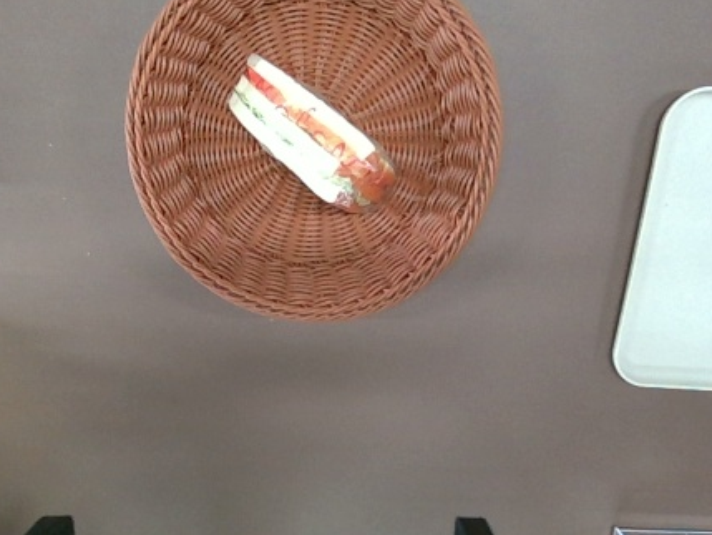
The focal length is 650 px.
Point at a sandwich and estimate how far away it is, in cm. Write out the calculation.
Location: (311, 135)
Edge pixels: (284, 165), (331, 107)
Size in the image = √((331 - 284)² + (165 - 107)²) = 75 px
Actual size ≈ 5.2 cm
Distance = focal length × actual size / size in the image = 650 × 5.2 / 75 = 45.1 cm
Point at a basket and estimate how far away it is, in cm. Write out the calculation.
Location: (199, 231)
Edge pixels: (125, 126), (502, 126)
Size in the image = 502 - 125 = 377 px
Actual size ≈ 29.0 cm
Distance = focal length × actual size / size in the image = 650 × 29.0 / 377 = 50.0 cm
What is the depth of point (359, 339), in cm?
60.6
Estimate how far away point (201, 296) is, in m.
0.60
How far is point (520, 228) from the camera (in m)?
0.57
